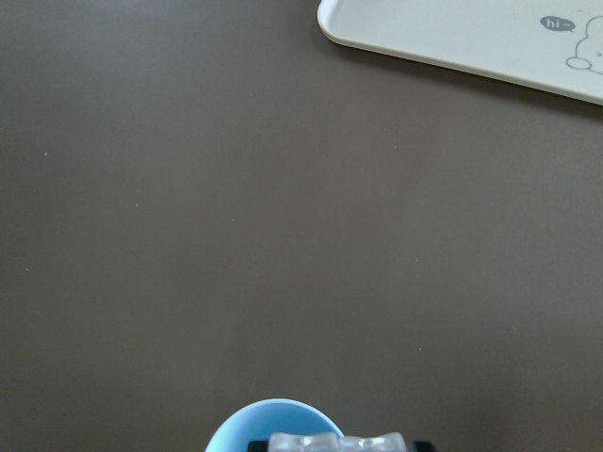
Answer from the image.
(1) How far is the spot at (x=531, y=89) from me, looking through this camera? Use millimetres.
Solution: 354
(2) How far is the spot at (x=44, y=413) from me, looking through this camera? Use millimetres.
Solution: 307
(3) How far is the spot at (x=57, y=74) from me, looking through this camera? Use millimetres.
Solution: 426
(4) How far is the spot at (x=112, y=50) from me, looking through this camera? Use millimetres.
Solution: 429
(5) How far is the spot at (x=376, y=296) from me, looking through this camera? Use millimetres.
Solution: 308
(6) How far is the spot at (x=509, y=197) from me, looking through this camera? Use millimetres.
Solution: 323
